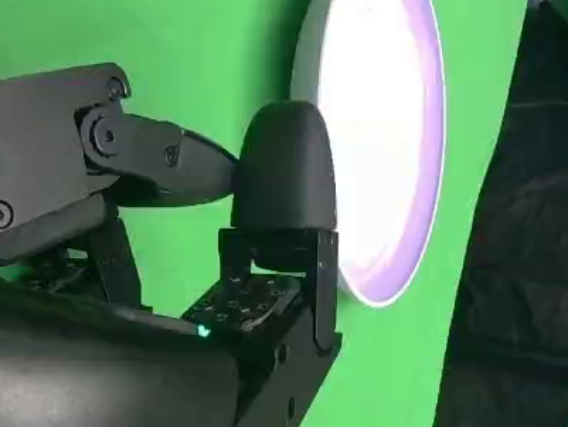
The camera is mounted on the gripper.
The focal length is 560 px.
Please estimate how far the spot at (285, 119) lies from the spot at (136, 65).
Options: 140 mm | 79 mm | 441 mm | 248 mm
79 mm
Check if the spot at (136, 65) is closer to camera than the spot at (308, 37).
Options: No | Yes
Yes
Tell which is farther away: the spot at (237, 111) or the spot at (285, 119).
Options: the spot at (285, 119) | the spot at (237, 111)
the spot at (237, 111)
